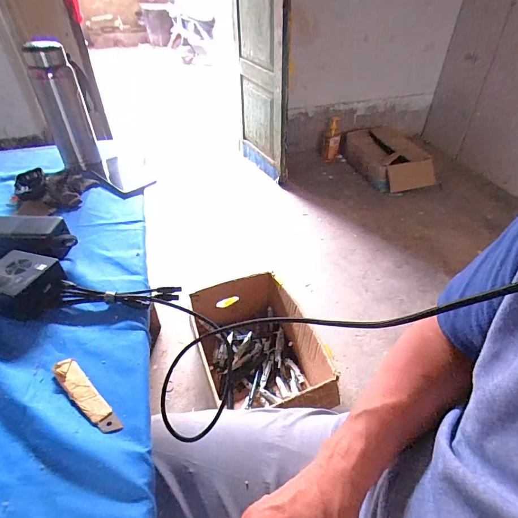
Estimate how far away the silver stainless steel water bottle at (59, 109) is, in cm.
68.9
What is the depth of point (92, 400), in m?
0.35
